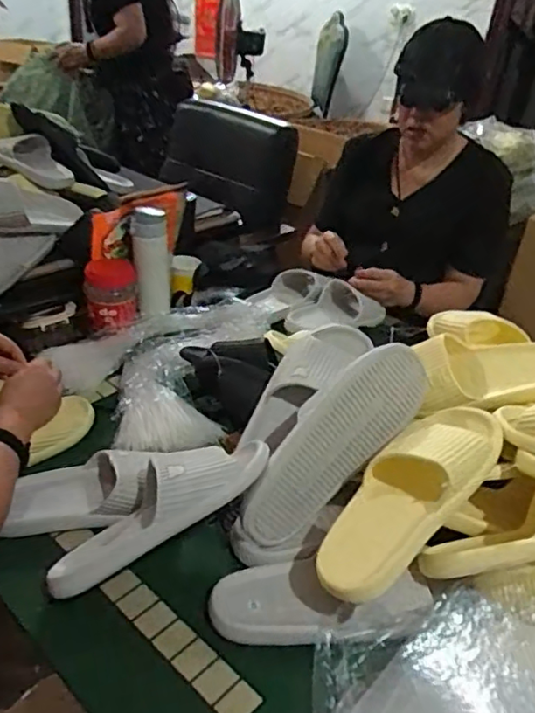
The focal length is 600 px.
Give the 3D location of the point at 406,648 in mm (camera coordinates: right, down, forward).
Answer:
(132, 278, 561)

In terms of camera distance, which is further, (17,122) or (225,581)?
(17,122)

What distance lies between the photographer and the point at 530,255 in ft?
7.164

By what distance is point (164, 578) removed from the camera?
0.636 meters

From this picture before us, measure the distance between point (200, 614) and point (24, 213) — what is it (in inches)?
29.41

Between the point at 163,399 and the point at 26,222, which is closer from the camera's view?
the point at 163,399

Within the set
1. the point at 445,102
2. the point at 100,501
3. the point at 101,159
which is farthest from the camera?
the point at 101,159

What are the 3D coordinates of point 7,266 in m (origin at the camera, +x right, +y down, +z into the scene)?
(-0.437, -0.150, 0.990)

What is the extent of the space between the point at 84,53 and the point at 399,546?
1.949 meters

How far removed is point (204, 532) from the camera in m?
0.719

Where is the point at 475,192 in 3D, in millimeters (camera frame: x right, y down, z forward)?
(446, -351, 1309)

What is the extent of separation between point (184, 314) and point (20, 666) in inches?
25.61

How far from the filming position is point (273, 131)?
1.643 m

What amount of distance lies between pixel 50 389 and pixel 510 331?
0.629 m

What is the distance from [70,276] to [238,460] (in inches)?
23.22

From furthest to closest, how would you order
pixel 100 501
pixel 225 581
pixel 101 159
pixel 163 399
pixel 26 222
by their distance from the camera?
1. pixel 101 159
2. pixel 26 222
3. pixel 163 399
4. pixel 100 501
5. pixel 225 581

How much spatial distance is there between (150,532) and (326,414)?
227 millimetres

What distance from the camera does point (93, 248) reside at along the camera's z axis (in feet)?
3.341

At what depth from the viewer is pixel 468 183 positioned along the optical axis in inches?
51.53

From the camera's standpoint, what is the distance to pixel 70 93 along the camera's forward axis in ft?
6.680

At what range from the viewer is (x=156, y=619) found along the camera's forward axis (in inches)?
23.78

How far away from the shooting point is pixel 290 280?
121.9 cm

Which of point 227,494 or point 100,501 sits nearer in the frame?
point 227,494
